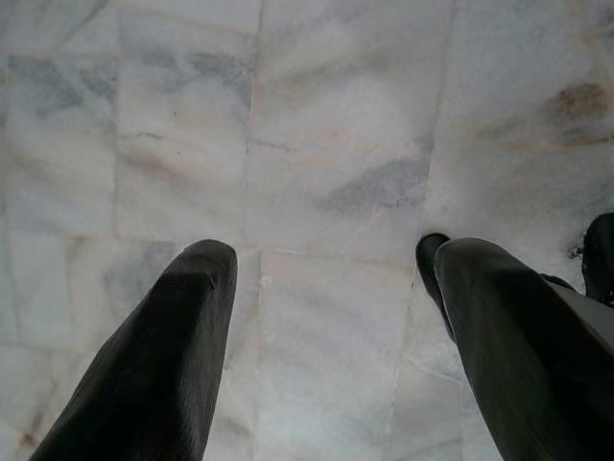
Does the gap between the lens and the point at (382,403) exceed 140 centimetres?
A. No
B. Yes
A
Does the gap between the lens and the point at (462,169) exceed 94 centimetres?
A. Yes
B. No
B
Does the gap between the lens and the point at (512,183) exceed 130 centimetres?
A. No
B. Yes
A
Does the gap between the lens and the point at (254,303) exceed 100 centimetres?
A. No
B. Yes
A
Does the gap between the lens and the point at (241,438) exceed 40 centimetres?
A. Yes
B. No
A
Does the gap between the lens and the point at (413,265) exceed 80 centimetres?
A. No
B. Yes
A
